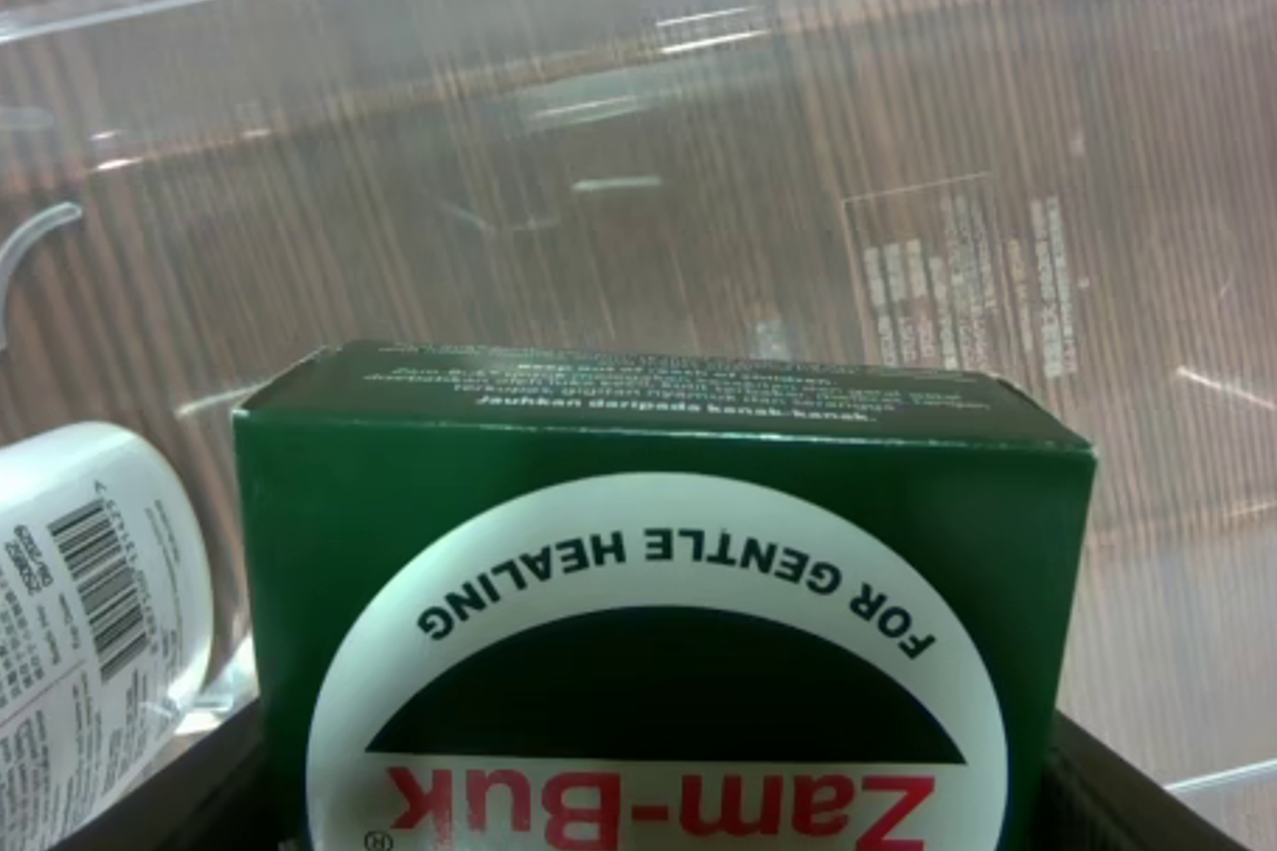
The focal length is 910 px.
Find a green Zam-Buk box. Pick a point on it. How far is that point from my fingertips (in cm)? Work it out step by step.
Where the fingertips would meet: pixel (671, 707), depth ≈ 9.5 cm
Green Zam-Buk box: pixel (666, 588), depth ≈ 6.8 cm
Forward = object depth - fingertip depth = 6.8 - 9.5 = -2.7 cm
Right of the fingertips ≈ 0.0 cm
Down from the fingertips ≈ -1.9 cm
Total distance = sqrt(forward^2 + right^2 + down^2) = sqrt((-2.7)^2 + 0.0^2 + (-1.9)^2) = 3.3 cm
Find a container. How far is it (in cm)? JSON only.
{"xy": [1095, 136], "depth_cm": 17.8}
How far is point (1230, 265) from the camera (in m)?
0.185
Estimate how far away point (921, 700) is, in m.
0.071
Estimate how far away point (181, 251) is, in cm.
16.6
